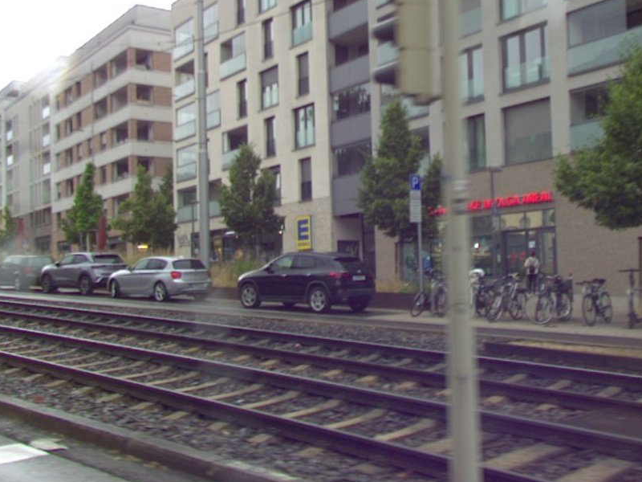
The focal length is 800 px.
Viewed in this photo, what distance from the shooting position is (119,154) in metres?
69.0

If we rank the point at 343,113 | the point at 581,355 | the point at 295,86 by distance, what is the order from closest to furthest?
the point at 581,355 → the point at 343,113 → the point at 295,86

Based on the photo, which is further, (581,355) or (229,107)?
(229,107)

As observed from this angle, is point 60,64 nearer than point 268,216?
No

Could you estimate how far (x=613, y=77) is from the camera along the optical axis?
18.4m

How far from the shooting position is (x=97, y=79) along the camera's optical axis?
7002 cm

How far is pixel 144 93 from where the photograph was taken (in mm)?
66288

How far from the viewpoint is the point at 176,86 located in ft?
187

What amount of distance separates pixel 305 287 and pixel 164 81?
49.3 m

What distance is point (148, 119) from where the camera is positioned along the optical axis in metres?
66.1

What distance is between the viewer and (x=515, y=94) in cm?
3171

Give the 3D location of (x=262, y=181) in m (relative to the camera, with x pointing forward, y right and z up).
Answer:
(34.48, -2.47, 2.46)

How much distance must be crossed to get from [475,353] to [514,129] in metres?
22.4

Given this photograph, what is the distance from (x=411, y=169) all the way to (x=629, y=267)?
1015 centimetres

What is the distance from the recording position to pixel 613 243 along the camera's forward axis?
27.9m

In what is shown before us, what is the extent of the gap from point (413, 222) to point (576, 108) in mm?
8870

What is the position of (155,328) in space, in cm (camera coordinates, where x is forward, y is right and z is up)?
(1407, -289, -149)

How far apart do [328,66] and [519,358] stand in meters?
33.1

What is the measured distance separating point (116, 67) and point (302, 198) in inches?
1168

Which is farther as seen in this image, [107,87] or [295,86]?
[107,87]

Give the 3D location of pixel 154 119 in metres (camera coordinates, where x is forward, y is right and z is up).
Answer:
(66.22, -13.66, 9.71)

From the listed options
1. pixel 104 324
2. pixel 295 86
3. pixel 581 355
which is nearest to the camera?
pixel 581 355

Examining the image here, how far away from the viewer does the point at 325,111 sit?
1666 inches
